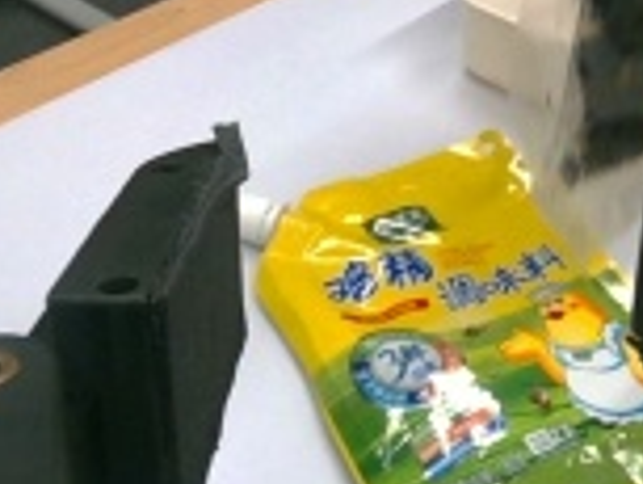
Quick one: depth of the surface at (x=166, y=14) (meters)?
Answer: 0.594 m
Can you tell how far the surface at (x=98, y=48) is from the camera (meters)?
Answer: 0.562 m
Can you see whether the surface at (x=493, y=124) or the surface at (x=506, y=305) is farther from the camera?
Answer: the surface at (x=493, y=124)
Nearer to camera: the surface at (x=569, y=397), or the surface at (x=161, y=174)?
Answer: the surface at (x=161, y=174)
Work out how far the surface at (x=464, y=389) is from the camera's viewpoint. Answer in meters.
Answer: 0.325 m
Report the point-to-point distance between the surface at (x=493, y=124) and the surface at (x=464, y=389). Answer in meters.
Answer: 0.207 m
